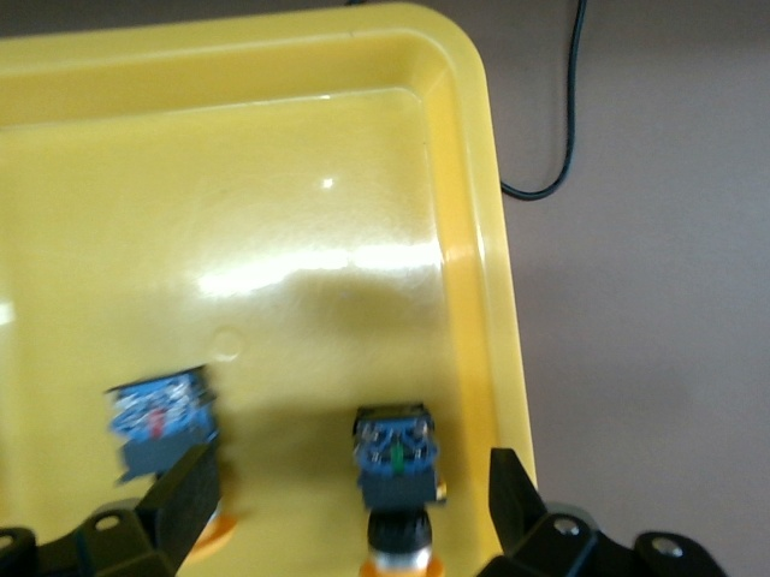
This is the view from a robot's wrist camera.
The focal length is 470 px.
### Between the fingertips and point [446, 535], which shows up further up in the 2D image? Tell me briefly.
The fingertips are further up in the 2D image.

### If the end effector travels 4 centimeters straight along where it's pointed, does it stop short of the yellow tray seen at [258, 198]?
Yes

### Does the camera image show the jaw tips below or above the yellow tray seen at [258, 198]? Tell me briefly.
The jaw tips appear below the yellow tray seen at [258, 198] in the camera image.

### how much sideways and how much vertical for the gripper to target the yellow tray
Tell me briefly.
5.1 centimeters left and 9.6 centimeters up should do it.

